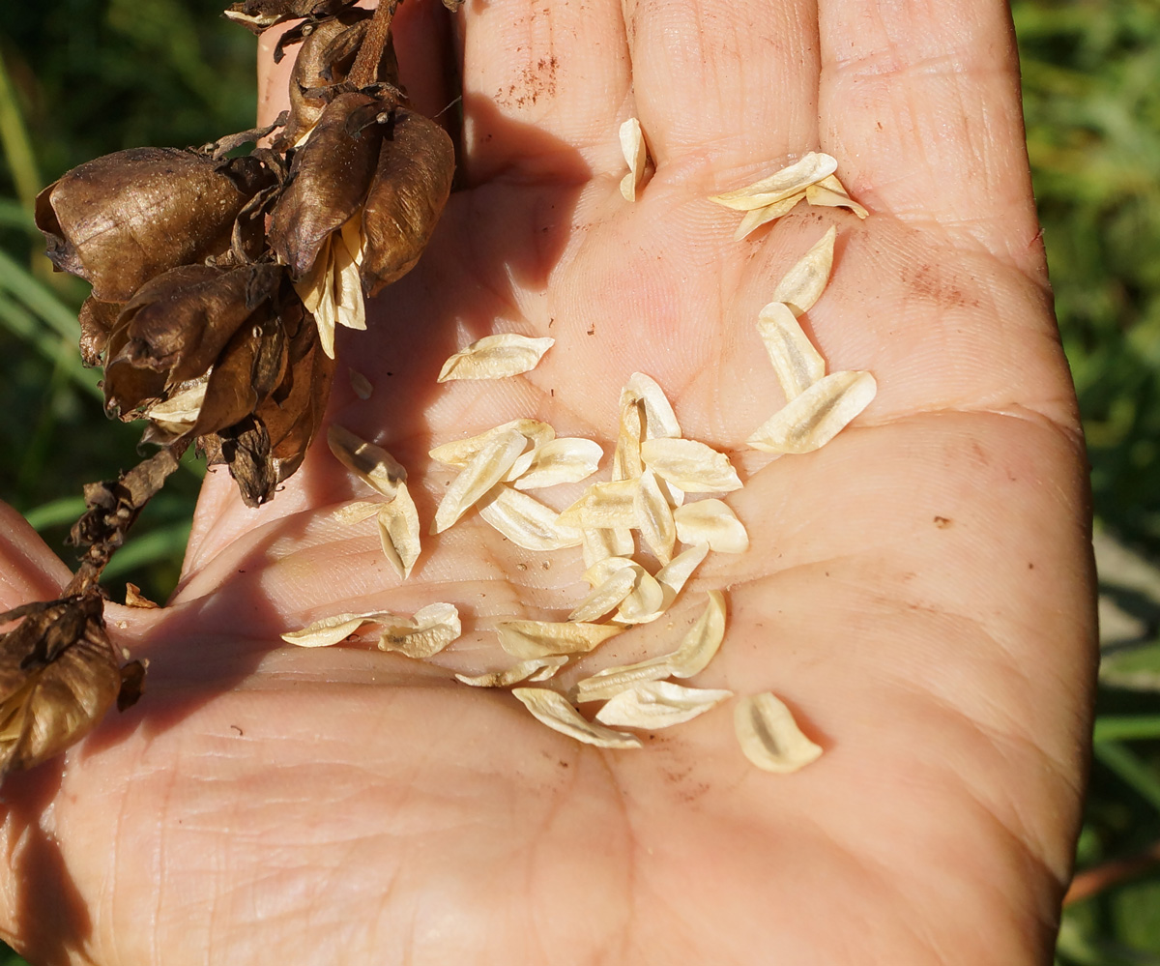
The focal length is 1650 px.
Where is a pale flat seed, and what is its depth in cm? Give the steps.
Position in the image: (659, 705)
Edges: (596, 713), (732, 694)
Apparent span = sqrt((732 - 596)^2 + (713 - 694)^2) = 137 px
Physical span: about 1.3 cm
Depth = focal length * physical span / apparent span = 1650 * 1.3 / 137 = 15.7 cm
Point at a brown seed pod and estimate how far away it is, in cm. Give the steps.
Position in the image: (143, 215)
Edges: (45, 241), (271, 178)
Apparent span = sqrt((271 - 45)^2 + (241 - 178)^2) = 235 px
Physical span: about 2.3 cm
Depth = focal length * physical span / apparent span = 1650 * 2.3 / 235 = 16.1 cm
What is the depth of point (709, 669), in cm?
15.6
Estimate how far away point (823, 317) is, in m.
0.174
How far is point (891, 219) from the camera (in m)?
0.179
